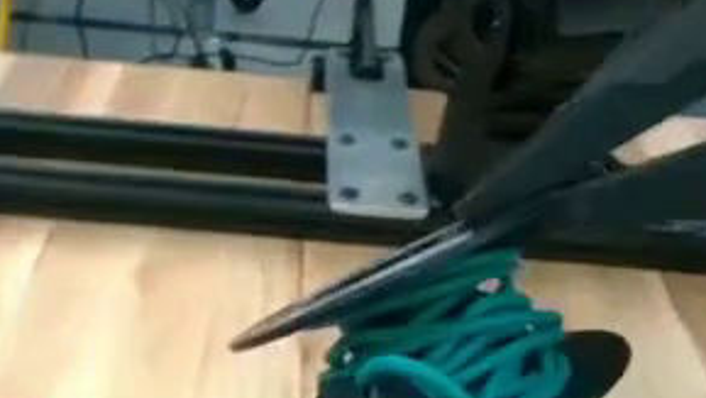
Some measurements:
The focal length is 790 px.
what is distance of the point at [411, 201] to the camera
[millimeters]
Around 412 millimeters
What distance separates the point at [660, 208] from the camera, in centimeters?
Around 15.0 centimeters
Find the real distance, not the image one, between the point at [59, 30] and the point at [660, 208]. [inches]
Around 91.0 inches
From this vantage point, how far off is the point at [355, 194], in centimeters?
Around 41.5 centimeters
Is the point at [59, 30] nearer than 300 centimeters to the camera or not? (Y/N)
Y
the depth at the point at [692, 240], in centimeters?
Around 42.2 centimeters
